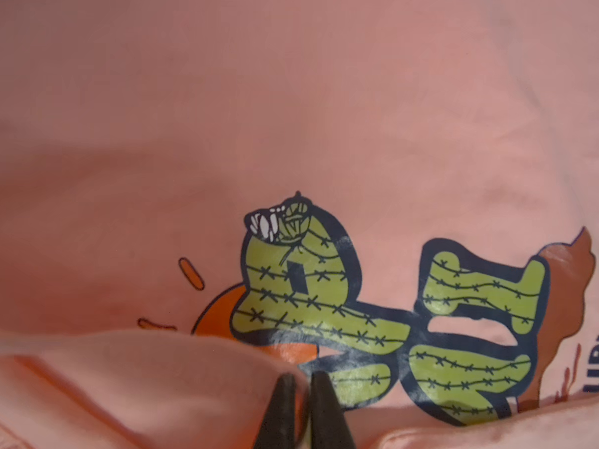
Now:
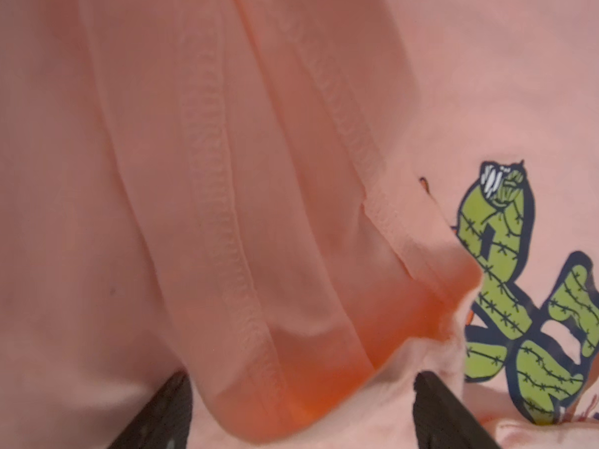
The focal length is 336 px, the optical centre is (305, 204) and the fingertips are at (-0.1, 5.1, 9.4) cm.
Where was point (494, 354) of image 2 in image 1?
[368, 374]
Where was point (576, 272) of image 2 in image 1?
[440, 260]
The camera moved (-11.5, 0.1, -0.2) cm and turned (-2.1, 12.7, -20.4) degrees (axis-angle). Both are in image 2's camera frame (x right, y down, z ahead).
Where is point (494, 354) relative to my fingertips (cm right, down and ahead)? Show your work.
Match in image 1: (368, 374)
Lens distortion: small
With the camera's turn undone = (368, 374) rotated by (2.1, -12.7, 20.4) degrees = (234, 357)
Shift in x = 234 − 494 = -260 px
Pixels from centre = 234 − 305 = -71 px
Depth = (focal length × move right − pixels from centre × move ahead) / shift = (336 × (-11.5) − (-71) × (-0.2)) / (-260) = (-3864 − 14.2) / (-260) = -3878.2 / (-260) = 14.9 cm
Right of the camera ≈ 8.4 cm
Down from the camera ≈ 6.2 cm
From the fingertips = (right, down, depth) − fingertips = (8.4, 6.2, 14.9) − (-0.1, 5.1, 9.4) = (8.5, 1.1, 5.5) cm
Is that point where the fingertips would close? no
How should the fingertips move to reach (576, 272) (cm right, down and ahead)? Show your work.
Match in image 1: (440, 260)
Lens distortion: small
With the camera's turn undone = (440, 260) rotated by (2.1, -12.7, 20.4) degrees = (337, 273)
Shift in x = 337 − 576 = -239 px
Pixels from centre = 337 − 305 = 32 px
Depth = (focal length × move right − pixels from centre × move ahead) / shift = (336 × (-11.5) − 32 × (-0.2)) / (-239) = (-3864 − (-6.4)) / (-239) = -3857.6 / (-239) = 16.1 cm
Right of the camera ≈ 13.0 cm
Down from the camera ≈ 3.1 cm
From the fingertips = (right, down, depth) − fingertips = (13.0, 3.1, 16.1) − (-0.1, 5.1, 9.4) = (13.1, -2.0, 6.7) cm
Is that point where the fingertips would close? no
